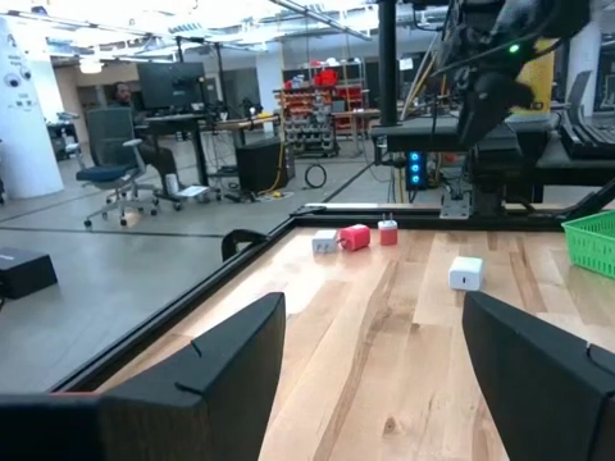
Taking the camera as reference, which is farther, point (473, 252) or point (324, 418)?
point (473, 252)

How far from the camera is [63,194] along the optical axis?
18.626ft

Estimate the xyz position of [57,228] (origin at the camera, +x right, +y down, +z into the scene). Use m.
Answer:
(-2.463, -0.018, 4.271)

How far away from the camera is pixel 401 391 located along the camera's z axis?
1.150 ft

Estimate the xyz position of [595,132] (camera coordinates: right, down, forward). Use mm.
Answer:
(724, -247, 986)

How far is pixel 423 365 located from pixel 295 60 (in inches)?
194.84

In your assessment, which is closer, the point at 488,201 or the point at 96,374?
the point at 96,374

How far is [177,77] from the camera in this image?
3949mm

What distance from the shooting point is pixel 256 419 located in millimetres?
82

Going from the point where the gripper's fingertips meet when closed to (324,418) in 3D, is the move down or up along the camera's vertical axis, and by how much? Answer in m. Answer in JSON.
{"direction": "down", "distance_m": 0.132}

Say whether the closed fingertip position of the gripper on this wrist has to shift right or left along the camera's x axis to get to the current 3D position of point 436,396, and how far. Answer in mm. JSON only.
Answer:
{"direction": "right", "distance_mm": 89}

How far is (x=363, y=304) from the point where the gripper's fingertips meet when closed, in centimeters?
40.8

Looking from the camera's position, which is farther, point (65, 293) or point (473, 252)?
point (65, 293)

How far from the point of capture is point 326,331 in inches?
18.04

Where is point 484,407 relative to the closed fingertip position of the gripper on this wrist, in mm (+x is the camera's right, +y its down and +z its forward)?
(123, 122, 210)

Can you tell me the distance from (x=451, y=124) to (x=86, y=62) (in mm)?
5394

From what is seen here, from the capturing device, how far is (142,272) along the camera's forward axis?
118.51 inches

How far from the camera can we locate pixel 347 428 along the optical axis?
0.32 m

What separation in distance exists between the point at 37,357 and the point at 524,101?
2.37 m

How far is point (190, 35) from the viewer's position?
15.677 ft

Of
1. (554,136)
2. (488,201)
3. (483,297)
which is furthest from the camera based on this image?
(554,136)

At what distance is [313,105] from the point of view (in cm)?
481.1

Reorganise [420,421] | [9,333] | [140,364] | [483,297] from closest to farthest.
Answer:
1. [483,297]
2. [420,421]
3. [140,364]
4. [9,333]

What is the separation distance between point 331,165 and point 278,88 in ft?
3.54

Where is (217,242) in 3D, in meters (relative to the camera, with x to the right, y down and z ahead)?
(-0.733, 0.101, 3.473)

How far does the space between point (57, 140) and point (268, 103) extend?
284.4cm

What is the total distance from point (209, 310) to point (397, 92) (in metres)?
0.88
